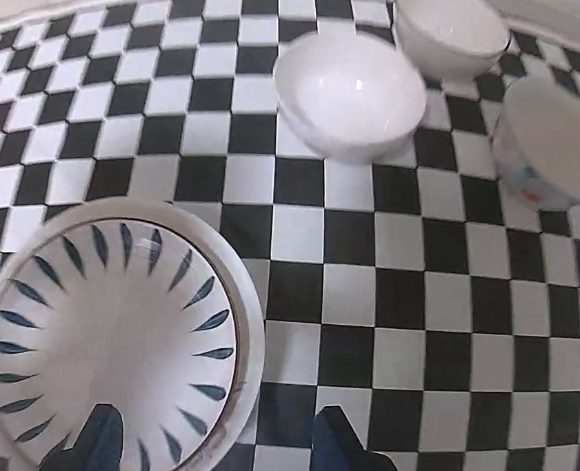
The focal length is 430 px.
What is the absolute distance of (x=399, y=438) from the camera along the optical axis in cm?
27.0

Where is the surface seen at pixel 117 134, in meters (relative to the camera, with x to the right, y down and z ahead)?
(-0.149, -0.094, 0.347)

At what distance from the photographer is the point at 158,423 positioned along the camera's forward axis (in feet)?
0.785

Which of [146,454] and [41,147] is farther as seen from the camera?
[41,147]

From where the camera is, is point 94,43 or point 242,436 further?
point 94,43

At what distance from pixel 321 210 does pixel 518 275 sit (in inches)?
6.88

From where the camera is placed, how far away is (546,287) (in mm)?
312

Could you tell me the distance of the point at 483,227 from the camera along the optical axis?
1.072 feet

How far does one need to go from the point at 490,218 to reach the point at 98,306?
318 mm

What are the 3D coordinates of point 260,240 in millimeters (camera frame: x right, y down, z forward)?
(-22, 4, 316)

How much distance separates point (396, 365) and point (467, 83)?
0.924ft

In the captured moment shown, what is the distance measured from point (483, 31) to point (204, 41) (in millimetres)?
274

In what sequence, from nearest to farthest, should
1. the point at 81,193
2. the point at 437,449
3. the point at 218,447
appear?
the point at 218,447 < the point at 437,449 < the point at 81,193

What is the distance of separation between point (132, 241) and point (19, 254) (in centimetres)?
8.7

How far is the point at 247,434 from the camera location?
268 millimetres

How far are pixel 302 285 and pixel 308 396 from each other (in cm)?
8.0

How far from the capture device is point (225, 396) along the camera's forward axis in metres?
0.234

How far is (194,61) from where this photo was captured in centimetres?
37.6

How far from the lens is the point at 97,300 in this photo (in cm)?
27.6

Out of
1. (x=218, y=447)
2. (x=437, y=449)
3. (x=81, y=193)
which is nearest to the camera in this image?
(x=218, y=447)

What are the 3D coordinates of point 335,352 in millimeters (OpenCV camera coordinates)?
(33, 82, 290)

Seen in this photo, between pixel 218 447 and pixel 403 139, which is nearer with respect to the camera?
pixel 218 447

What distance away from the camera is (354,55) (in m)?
0.341
